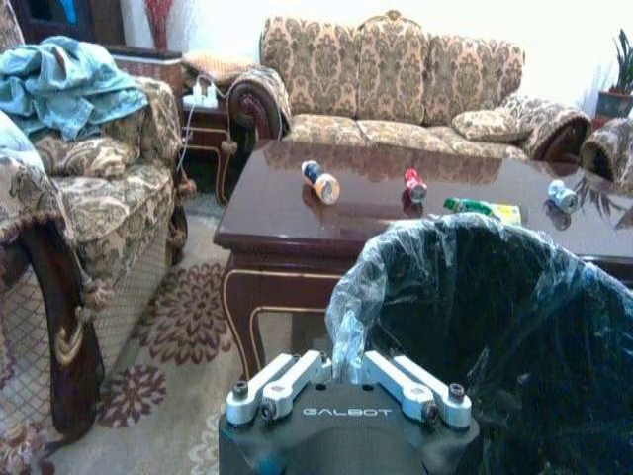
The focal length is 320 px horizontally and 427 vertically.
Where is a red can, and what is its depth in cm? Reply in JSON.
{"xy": [413, 183], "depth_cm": 109.4}
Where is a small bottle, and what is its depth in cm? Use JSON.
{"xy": [323, 183], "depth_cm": 101.1}
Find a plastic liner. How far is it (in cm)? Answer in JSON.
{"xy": [493, 307], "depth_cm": 25.7}
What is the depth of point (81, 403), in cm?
93.7
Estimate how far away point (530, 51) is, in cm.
271.7
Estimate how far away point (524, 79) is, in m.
2.79
